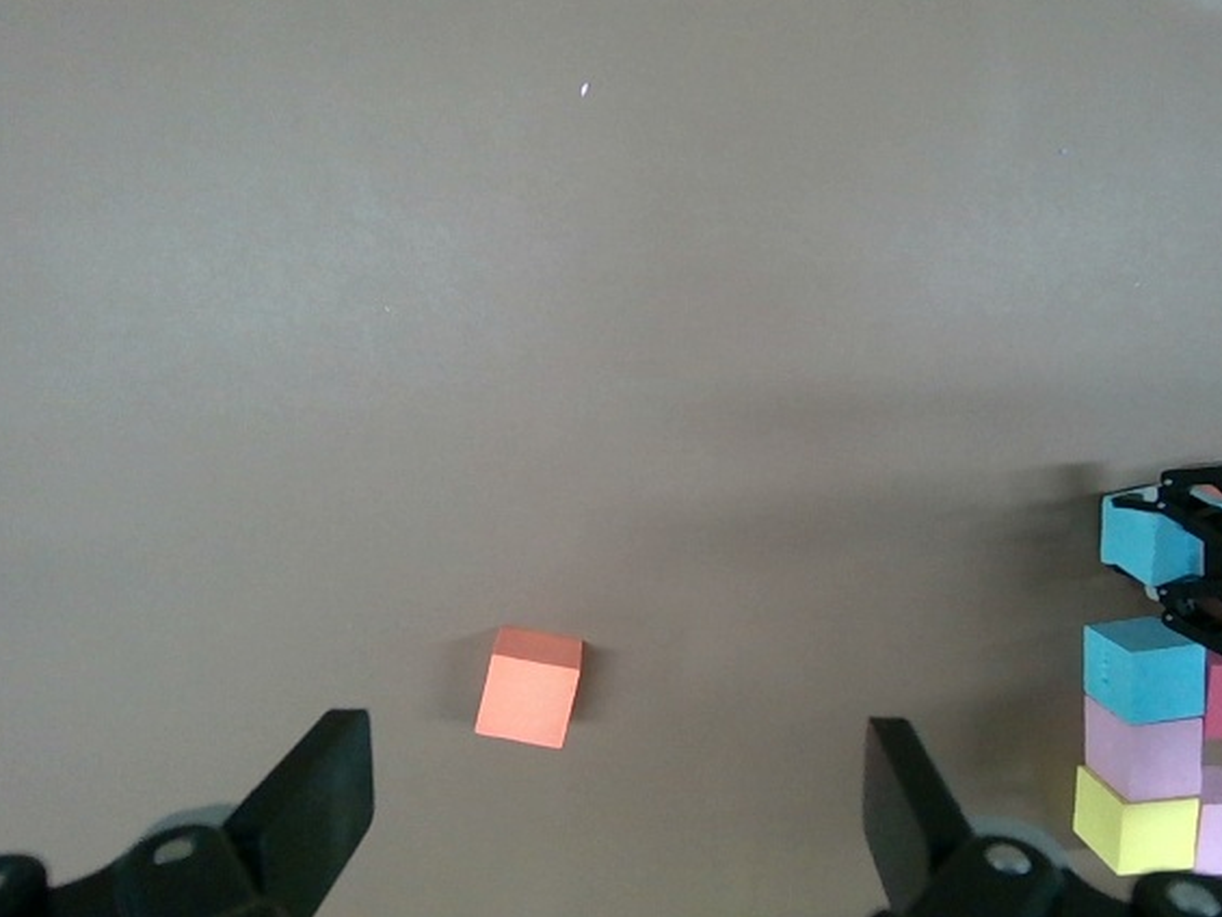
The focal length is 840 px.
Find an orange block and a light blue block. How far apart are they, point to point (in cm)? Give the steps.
Orange block: at (533, 671), depth: about 58.2 cm
Light blue block: at (1145, 671), depth: about 62.5 cm
Difference across the image: about 45.2 cm
Depth difference = 62.5 - 58.2 = 4.3 cm
Total distance = sqrt(difference across the image^2 + depth difference^2) = sqrt(45.2^2 + 4.3^2) = 45.4 cm
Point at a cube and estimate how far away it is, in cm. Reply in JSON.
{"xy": [1134, 835], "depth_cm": 64.0}
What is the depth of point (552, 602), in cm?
63.5
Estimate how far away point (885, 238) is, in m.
0.62
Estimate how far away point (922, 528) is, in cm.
65.4
